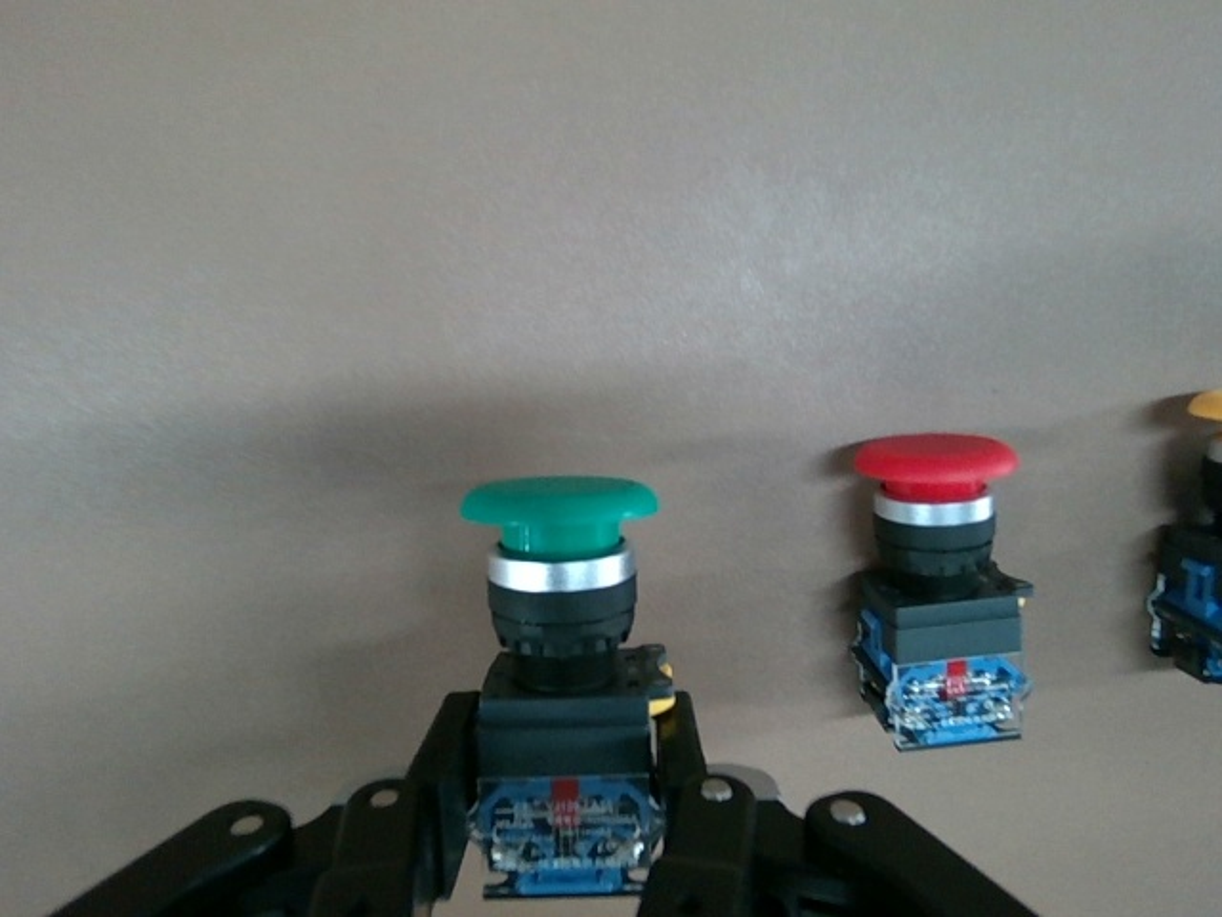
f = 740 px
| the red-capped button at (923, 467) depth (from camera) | 18cm |
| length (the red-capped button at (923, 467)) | 4cm |
